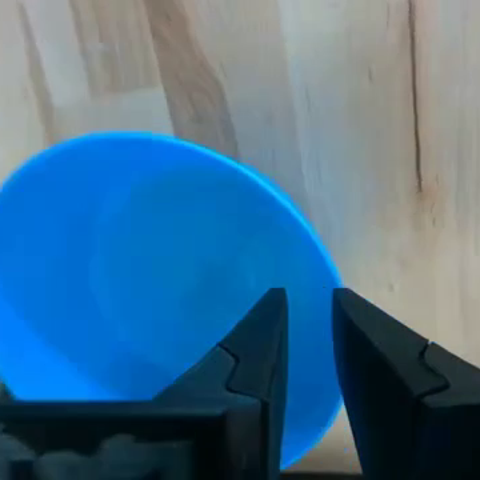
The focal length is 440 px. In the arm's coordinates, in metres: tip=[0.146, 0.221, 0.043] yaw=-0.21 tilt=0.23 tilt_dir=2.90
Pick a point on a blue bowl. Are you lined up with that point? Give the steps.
Blue bowl: at (139, 238)
Spot straight below the gripper: (341, 239)
Offset right in the picture ~ -0.066 m
Offset up in the picture ~ 0.004 m
Picture right, in the arm's axes = (cos(yaw), sin(yaw)) = (cos(-0.21), sin(-0.21)) = (0.978, -0.208)
Picture up, in the arm's axes = (-sin(yaw), cos(yaw)) = (0.208, 0.978)
Move = offset right * picture right + offset up * picture up = -0.066 * (0.978, -0.208) + 0.004 * (0.208, 0.978) = (-0.064, 0.018) m
New position = tip + move = (0.146, 0.221) + (-0.064, 0.018) = (0.082, 0.239) m
Length of the move = sqrt((-0.064)**2 + 0.018**2) = 0.066 m
Lined up (within 0.02 m)? 0.066 >= 0.02, so no
